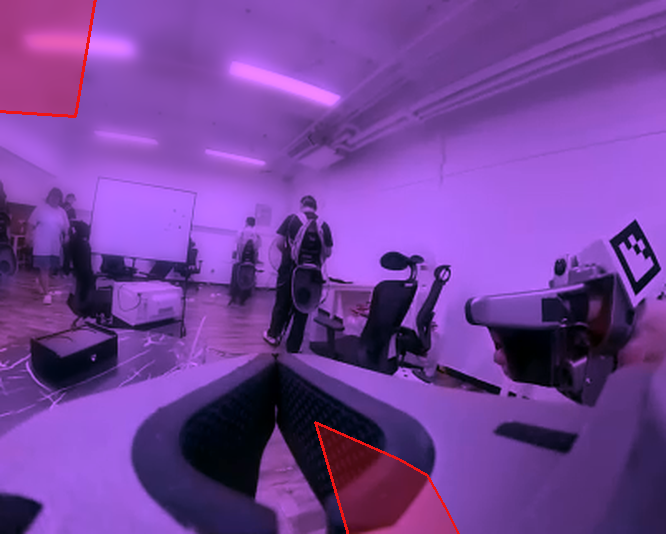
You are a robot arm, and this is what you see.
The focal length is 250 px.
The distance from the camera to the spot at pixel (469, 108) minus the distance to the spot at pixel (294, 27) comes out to 0.44 m.
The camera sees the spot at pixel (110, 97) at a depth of 2.56 m.
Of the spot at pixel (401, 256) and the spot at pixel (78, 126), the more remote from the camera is the spot at pixel (78, 126).
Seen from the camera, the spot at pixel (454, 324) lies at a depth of 2.65 m.
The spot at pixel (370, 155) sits 3.92 m from the camera.
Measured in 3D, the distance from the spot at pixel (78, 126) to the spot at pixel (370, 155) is 5.99 m.
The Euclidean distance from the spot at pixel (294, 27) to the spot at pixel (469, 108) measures 2.23 m.
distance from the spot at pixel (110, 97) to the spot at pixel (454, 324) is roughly 6.12 m
